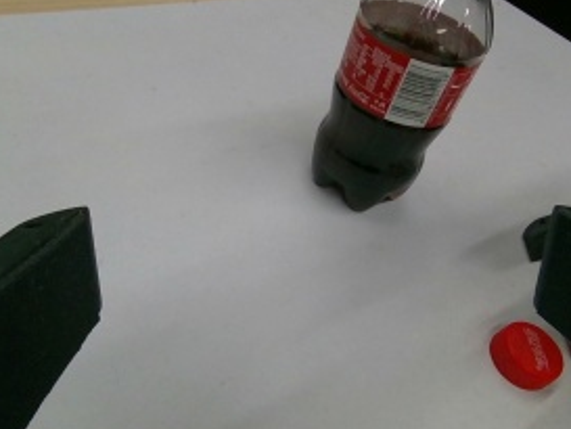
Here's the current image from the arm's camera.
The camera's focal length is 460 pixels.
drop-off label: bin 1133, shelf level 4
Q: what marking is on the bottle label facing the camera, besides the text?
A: There's a black and white barcode on it.
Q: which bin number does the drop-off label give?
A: The label gives bin 1133.
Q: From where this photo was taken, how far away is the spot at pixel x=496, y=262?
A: 26.0 cm
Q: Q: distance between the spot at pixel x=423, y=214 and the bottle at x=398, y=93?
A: 9.6 cm
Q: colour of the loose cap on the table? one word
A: Red
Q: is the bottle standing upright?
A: Yes, it's standing upright.
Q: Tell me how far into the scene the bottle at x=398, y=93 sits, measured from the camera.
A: 20.2 cm
